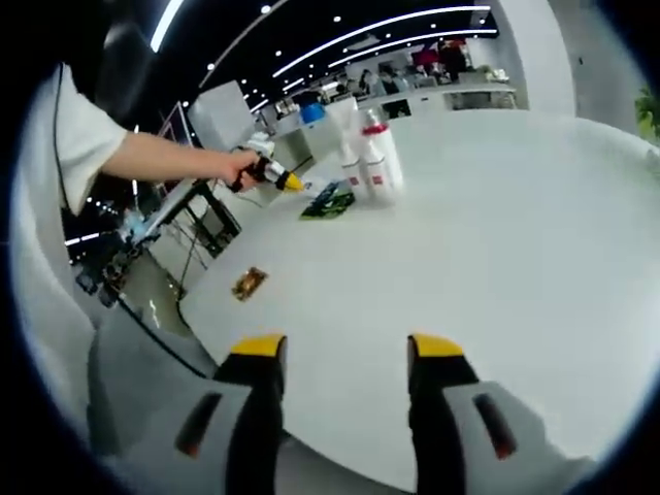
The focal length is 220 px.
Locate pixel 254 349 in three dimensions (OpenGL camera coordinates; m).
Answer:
(-0.043, -0.052, -0.088)

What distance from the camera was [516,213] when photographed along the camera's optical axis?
228 millimetres

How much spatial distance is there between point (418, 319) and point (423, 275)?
54 millimetres

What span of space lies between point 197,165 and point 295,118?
3.142 m

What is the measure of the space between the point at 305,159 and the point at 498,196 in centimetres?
384.9

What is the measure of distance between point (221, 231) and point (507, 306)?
7.825 ft

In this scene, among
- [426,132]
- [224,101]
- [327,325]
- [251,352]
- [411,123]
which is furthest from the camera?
[224,101]

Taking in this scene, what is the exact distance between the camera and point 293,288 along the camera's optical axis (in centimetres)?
28.8

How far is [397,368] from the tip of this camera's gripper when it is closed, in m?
0.073

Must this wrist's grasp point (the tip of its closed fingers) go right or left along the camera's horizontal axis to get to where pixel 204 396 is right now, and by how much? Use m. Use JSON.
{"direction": "left", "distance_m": 0.059}

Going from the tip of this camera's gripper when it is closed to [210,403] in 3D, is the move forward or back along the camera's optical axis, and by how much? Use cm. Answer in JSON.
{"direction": "back", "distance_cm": 8.2}

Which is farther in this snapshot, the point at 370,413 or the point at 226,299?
the point at 226,299

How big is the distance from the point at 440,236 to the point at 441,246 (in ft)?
0.063

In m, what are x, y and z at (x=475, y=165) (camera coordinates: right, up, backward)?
(0.265, 0.152, -0.355)

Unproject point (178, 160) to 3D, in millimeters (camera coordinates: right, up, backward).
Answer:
(-329, 162, -315)

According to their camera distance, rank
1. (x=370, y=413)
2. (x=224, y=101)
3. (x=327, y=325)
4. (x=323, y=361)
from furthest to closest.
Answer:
(x=224, y=101), (x=327, y=325), (x=323, y=361), (x=370, y=413)

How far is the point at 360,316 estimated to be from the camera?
8.55 inches

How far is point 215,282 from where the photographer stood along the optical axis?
1.261 feet

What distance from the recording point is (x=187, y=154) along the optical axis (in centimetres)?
32.7

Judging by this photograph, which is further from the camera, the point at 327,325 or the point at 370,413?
the point at 327,325

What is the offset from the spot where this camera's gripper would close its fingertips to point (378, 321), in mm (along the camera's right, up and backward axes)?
(24, -25, -76)

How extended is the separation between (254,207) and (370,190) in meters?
1.890

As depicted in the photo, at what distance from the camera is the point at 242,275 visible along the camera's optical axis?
354mm

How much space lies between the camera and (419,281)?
222mm

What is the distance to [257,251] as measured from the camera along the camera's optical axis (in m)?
0.407

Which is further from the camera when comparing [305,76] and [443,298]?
[305,76]

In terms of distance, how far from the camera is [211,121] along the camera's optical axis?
3169mm
